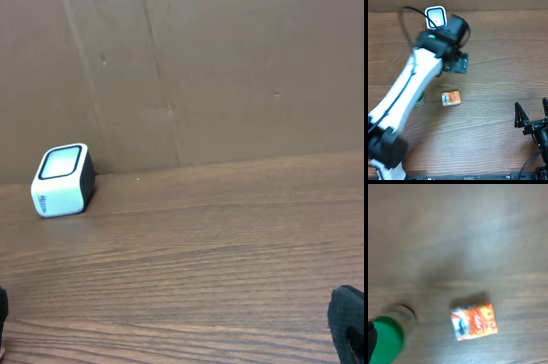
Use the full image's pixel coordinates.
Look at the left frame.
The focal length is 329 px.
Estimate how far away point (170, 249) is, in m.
0.427
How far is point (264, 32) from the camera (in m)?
0.524
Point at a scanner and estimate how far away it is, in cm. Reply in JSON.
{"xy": [64, 181], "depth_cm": 55.1}
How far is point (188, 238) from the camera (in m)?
0.442
